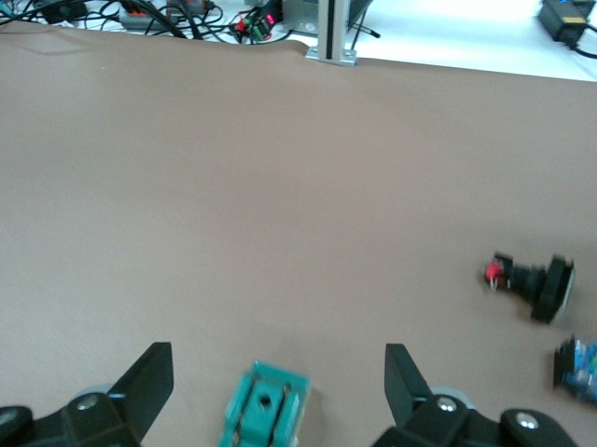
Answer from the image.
1. I'm trying to tell which is farther from the camera, the load switch at (266, 411) or the point at (563, 46). Use a full sentence.
In terms of distance to the camera, between the load switch at (266, 411) and the point at (563, 46) the larger belongs to the point at (563, 46).
2. Tell me the distance between the camera and the point at (334, 241). Use a full sentence.
Measured from the camera, the point at (334, 241) is 36.1 cm away.
3. how far away is the point at (550, 109) from the load switch at (266, 411)
Use a full sentence.
As the crow flies, the load switch at (266, 411) to the point at (550, 109) is 53.5 cm.
4. Estimate depth: the point at (199, 71). Use a full sentence.
From the viewpoint of this photo, the point at (199, 71) is 57.0 cm away.
5. From this vantage point, how far off is the point at (262, 250)? Use a full sentence.
The estimated depth of the point at (262, 250) from the camera is 35.6 cm.
6. Tell me how far into the scene the point at (164, 386) sits, measured from the camera. Use a full sentence.
The camera sees the point at (164, 386) at a depth of 14.3 cm.
7. What is the depth value of the point at (524, 339)? Use a full sentence.
Along the camera's viewing axis, the point at (524, 339) is 29.6 cm out.
8. From the camera, how far is the point at (550, 109)? Use a full sentence.
Seen from the camera, the point at (550, 109) lies at a depth of 49.6 cm.
